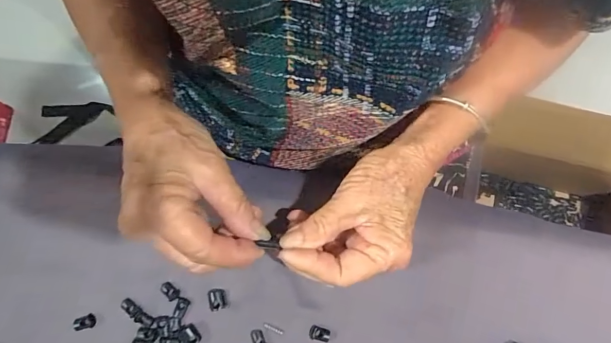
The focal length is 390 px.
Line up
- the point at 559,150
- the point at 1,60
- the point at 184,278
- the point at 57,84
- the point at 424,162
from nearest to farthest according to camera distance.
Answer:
the point at 424,162 < the point at 184,278 < the point at 559,150 < the point at 1,60 < the point at 57,84

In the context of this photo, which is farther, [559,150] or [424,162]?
[559,150]

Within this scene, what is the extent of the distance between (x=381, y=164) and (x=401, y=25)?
8.8cm

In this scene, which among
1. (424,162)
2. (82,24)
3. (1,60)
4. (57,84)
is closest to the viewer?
(424,162)

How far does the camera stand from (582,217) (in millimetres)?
731

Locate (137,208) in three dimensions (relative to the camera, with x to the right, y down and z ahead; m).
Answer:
(-0.087, 0.019, 0.214)

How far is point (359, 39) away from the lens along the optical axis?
0.23 m

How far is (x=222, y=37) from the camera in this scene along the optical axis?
0.848ft

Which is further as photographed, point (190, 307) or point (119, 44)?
point (190, 307)

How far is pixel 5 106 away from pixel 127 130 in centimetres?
84.7

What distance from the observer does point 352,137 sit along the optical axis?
0.31m

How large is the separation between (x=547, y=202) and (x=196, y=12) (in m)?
0.80

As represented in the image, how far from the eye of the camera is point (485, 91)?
0.27m

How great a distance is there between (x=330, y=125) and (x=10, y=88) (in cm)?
90.2

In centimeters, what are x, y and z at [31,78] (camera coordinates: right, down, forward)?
(-63.4, -21.6, 98.2)

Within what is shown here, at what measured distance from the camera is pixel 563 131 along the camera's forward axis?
549 mm

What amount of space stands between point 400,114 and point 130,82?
0.586 ft

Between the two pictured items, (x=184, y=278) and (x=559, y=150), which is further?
(x=559, y=150)

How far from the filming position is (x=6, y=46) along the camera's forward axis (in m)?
0.94

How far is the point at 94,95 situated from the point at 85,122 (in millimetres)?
303

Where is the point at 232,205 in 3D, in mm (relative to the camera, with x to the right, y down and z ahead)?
(-44, 21, 248)

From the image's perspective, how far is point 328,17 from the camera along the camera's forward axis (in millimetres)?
233

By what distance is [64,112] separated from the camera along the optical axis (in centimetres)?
88.0
